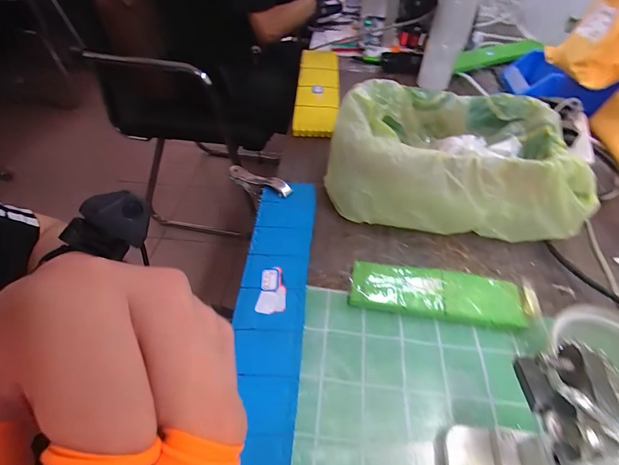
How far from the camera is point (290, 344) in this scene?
0.309 metres

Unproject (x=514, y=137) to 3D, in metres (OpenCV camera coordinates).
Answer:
(0.260, -0.121, 0.432)

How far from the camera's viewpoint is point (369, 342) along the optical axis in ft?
1.108

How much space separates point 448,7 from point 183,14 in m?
0.560

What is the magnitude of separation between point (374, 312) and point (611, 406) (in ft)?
0.650

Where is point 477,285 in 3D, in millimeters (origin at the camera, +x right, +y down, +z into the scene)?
(185, 58, 376)

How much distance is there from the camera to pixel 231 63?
84.8 cm

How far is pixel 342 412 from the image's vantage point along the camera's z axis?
0.969ft

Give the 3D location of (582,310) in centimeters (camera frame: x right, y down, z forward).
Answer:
(25.6, 7.3, 31.9)

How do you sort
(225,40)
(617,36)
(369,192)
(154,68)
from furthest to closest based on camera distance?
(154,68) > (225,40) > (617,36) > (369,192)

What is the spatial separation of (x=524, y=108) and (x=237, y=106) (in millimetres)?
773

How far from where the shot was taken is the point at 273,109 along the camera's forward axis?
1.023 metres

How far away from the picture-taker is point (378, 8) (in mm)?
873

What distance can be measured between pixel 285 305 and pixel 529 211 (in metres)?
0.303

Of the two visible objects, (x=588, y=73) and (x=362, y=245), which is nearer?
(x=362, y=245)

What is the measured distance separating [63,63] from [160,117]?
1385mm

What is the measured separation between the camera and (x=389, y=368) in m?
0.320

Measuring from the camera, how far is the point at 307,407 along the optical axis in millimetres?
297

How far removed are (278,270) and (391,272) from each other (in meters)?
0.126

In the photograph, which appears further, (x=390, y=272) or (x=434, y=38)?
(x=434, y=38)

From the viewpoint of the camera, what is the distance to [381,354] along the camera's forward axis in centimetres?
33.0

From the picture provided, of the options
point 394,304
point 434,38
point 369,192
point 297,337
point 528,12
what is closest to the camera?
point 297,337

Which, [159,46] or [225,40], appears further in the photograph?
[159,46]
